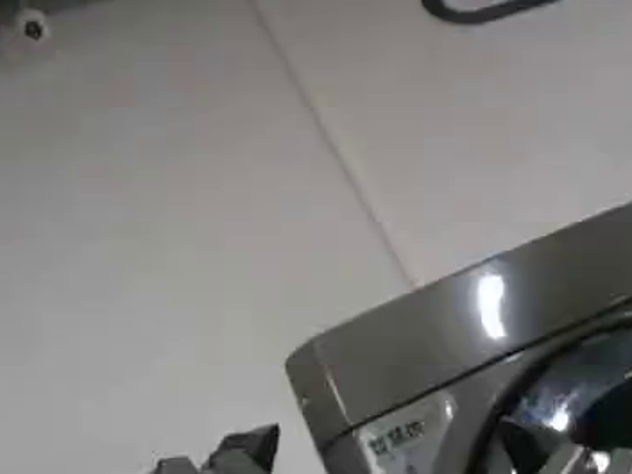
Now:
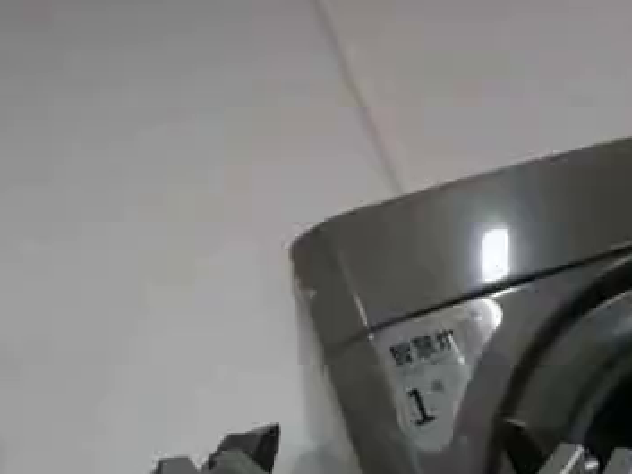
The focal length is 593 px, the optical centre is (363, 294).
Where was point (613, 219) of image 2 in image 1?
[549, 305]
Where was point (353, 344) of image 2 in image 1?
[339, 441]
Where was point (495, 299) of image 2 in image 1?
[453, 389]
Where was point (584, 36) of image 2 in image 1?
[554, 91]
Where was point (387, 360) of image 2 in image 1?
[368, 451]
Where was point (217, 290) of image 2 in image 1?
[242, 376]
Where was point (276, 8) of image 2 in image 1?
[269, 107]
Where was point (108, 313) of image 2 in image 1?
[147, 410]
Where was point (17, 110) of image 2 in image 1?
[51, 234]
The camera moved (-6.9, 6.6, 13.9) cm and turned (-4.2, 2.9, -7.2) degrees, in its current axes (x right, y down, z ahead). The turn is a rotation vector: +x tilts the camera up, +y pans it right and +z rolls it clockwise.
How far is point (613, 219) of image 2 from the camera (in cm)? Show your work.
Same point in image 1: (549, 305)
Lens distortion: small
With the camera's turn undone = (549, 305) rotated by (4.2, -2.9, 7.2) degrees = (516, 283)
Disparity in x = 516 − 613 = -97 px
Pixels from centre = 516 − 363 = 153 px
Depth = (focal length × move right − pixels from centre × move ahead) / disparity = (593 × (-6.9) − 153 × 13.9) / (-97) = (-4091.7 − 2126.7) / (-97) = -6218.4 / (-97) = 64.1 cm
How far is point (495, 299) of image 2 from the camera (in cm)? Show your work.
Same point in image 1: (453, 389)
Lens distortion: small
With the camera's turn undone = (453, 389) rotated by (4.2, -2.9, 7.2) degrees = (412, 353)
Disparity in x = 412 − 495 = -83 px
Pixels from centre = 412 − 363 = 49 px
Depth = (focal length × move right − pixels from centre × move ahead) / disparity = (593 × (-6.9) − 49 × 13.9) / (-83) = (-4091.7 − 681.1) / (-83) = -4772.8 / (-83) = 57.5 cm
